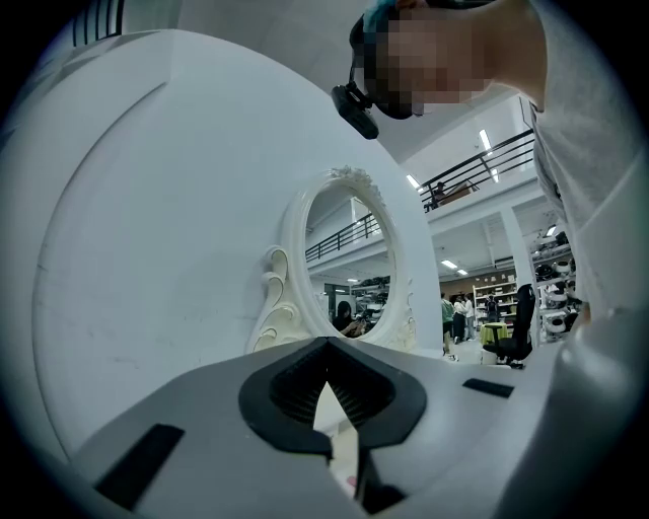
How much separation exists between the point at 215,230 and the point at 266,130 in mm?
401

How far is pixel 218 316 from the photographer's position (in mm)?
273

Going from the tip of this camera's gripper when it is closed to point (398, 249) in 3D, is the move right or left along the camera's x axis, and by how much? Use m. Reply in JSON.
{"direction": "right", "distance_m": 0.339}

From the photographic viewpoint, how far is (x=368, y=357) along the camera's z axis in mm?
75

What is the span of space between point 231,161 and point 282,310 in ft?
1.367

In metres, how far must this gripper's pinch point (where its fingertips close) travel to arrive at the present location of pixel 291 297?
0.252

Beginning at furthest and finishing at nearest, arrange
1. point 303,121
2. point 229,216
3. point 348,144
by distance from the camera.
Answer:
1. point 348,144
2. point 303,121
3. point 229,216

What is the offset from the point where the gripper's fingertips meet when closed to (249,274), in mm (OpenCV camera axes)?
(-174, -20, 215)

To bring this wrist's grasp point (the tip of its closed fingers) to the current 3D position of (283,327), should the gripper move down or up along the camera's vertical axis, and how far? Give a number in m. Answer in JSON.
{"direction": "down", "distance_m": 0.099}

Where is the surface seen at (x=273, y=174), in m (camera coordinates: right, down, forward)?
(-0.146, -0.247, 0.401)

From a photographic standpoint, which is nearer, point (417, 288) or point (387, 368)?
point (387, 368)

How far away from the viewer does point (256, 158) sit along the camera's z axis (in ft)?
1.250

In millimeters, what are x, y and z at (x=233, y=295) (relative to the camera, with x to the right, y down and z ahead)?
(-193, 78, 298)

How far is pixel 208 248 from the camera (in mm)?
286

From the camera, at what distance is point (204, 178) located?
29.7cm

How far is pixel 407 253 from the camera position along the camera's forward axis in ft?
2.498

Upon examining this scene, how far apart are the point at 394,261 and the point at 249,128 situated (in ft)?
2.494

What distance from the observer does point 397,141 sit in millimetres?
3400

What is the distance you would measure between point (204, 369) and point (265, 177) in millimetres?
451

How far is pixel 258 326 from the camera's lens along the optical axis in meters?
0.292

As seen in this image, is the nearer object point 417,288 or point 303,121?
point 303,121

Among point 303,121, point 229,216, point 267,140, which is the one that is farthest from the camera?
point 303,121

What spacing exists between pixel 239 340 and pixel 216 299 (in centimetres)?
10.1

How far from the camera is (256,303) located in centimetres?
31.8

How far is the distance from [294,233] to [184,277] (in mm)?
271

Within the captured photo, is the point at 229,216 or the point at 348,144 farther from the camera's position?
the point at 348,144

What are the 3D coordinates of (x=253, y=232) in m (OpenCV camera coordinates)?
(-0.169, -0.064, 0.346)
